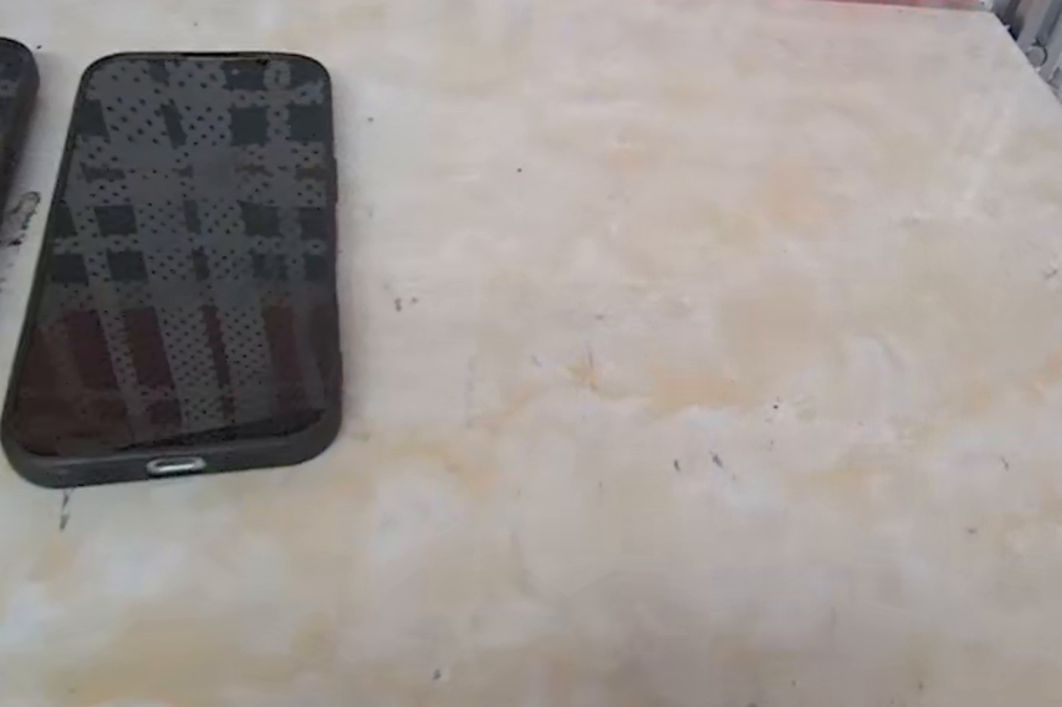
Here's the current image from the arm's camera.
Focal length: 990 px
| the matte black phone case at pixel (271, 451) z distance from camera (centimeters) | 23 |
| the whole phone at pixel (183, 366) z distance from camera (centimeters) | 24 |
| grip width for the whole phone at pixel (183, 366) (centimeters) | 7 |
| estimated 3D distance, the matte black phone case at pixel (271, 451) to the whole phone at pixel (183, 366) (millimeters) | 32 |
